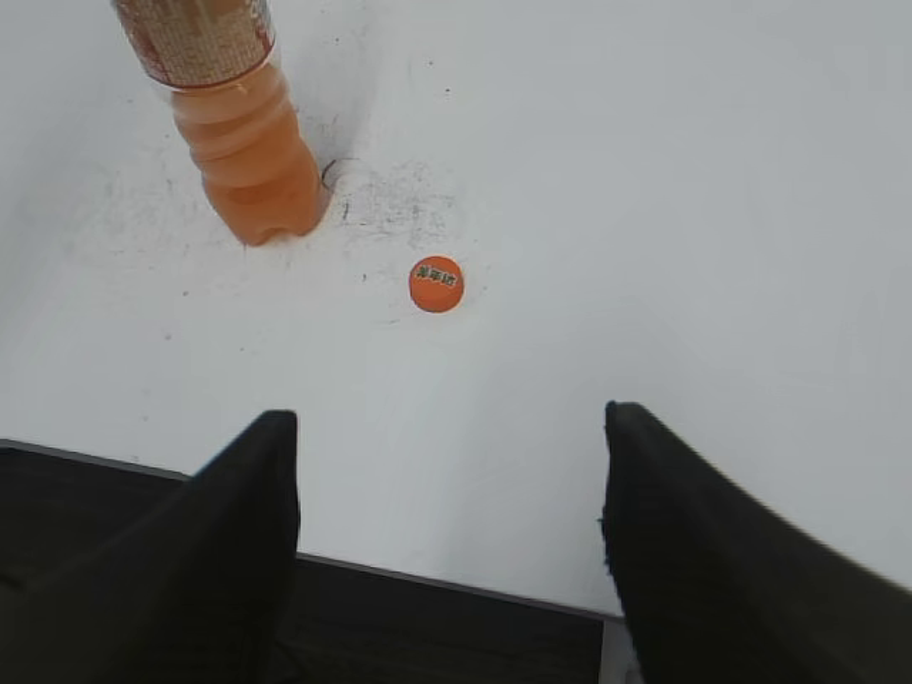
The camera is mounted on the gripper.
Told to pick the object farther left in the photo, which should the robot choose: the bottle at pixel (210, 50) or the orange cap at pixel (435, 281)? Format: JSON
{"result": "the bottle"}
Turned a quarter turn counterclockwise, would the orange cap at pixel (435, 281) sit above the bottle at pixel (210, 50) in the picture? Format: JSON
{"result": "yes"}
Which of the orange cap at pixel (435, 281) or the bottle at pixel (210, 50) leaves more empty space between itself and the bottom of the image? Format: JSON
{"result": "the bottle"}
